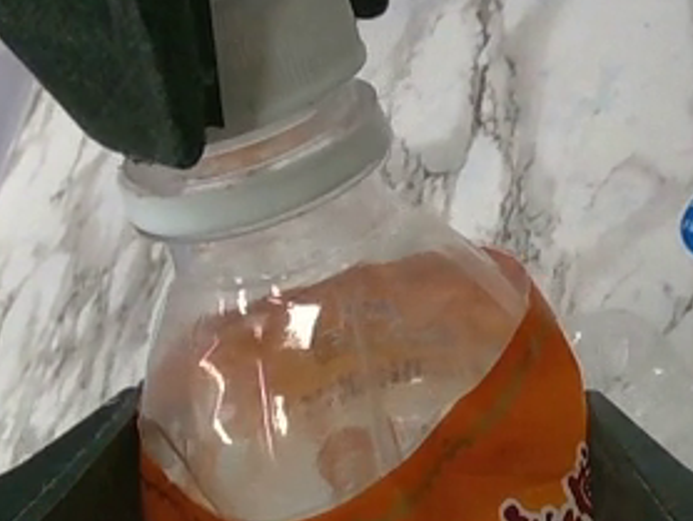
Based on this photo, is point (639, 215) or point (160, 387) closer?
point (160, 387)

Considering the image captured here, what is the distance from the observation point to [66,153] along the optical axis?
63.5 cm

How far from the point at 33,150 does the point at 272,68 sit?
60.1 cm

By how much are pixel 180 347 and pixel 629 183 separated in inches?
9.98

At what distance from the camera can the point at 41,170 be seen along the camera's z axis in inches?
25.63

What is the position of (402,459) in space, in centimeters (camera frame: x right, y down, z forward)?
(0.6, 2.2, 10.5)

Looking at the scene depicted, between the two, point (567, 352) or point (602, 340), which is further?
point (602, 340)

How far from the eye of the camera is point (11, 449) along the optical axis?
21.93 inches

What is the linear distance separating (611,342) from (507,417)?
0.731ft

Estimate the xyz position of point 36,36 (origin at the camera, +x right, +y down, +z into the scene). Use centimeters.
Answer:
(-2.8, -2.0, 9.0)

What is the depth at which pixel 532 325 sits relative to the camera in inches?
4.88

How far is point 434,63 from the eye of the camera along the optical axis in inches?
16.96

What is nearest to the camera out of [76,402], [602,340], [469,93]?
[602,340]

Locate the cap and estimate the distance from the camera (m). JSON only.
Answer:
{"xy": [282, 36], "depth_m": 0.102}

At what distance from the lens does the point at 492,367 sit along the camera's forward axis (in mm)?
115

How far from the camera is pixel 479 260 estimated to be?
12.7cm

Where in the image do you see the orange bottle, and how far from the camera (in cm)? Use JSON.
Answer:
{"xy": [377, 504], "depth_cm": 10.4}

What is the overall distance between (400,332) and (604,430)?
3.2 cm

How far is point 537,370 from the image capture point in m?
0.12
